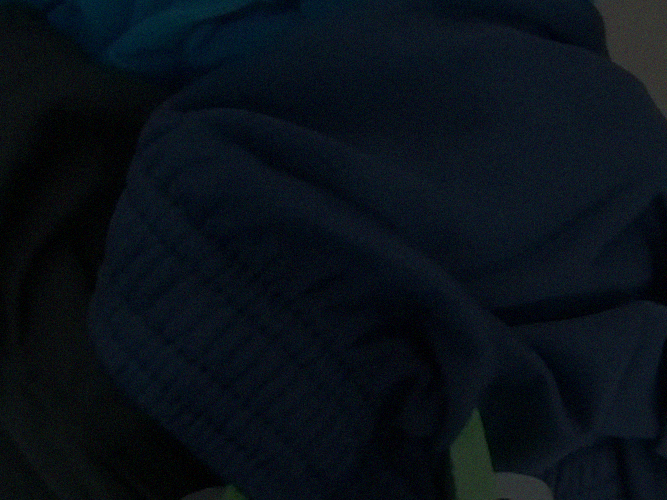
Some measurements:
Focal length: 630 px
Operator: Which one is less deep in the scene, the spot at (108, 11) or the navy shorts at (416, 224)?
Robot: navy shorts at (416, 224)
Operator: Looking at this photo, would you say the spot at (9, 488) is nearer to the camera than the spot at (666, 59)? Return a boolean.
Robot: true
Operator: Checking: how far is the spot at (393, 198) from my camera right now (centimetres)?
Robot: 11.8
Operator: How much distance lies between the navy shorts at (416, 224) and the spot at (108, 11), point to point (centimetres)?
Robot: 10.6
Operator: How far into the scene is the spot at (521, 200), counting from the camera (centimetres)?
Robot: 12.6
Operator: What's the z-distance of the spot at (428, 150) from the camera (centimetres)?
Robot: 12.5
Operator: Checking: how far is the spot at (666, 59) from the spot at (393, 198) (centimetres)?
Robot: 19.9
